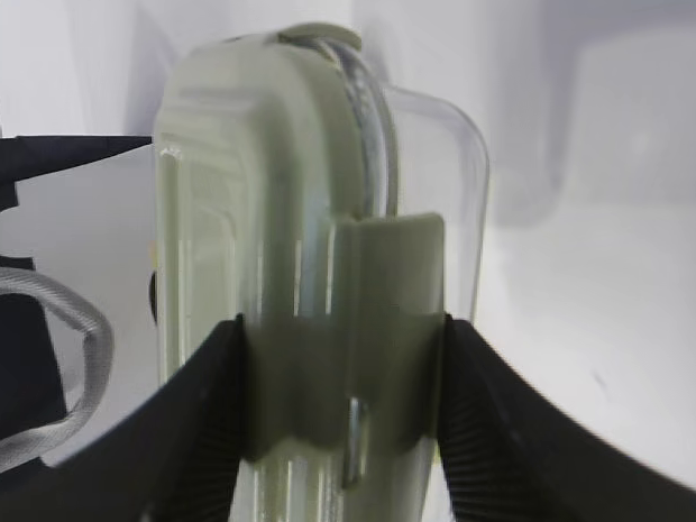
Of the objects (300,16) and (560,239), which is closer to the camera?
(560,239)

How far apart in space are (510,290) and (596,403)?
5.3 centimetres

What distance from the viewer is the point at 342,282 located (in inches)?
3.65

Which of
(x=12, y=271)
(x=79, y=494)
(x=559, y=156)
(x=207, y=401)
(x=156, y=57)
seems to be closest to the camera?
(x=79, y=494)

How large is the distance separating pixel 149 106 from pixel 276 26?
0.185m

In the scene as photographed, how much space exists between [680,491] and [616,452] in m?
0.010

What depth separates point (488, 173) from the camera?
0.229 m

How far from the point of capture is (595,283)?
0.679 ft

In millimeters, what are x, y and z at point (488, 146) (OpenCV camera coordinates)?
(58, -47, 226)

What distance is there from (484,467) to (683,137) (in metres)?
0.145

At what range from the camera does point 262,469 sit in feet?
0.355

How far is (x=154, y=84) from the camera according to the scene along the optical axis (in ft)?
1.431

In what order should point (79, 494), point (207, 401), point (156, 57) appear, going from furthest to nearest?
point (156, 57) → point (207, 401) → point (79, 494)

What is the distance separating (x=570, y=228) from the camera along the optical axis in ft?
0.685

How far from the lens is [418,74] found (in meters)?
0.245

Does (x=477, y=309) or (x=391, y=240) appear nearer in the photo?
(x=391, y=240)

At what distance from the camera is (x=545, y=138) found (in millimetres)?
209

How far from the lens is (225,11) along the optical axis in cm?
34.7

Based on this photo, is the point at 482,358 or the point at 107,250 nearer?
the point at 482,358

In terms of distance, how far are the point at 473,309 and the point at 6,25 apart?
770 mm

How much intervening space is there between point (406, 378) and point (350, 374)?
0.038 feet

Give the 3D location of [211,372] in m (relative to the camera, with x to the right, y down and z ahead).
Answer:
(-0.023, 0.018, 0.093)

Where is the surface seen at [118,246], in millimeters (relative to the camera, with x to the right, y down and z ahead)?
(-138, -9, 331)
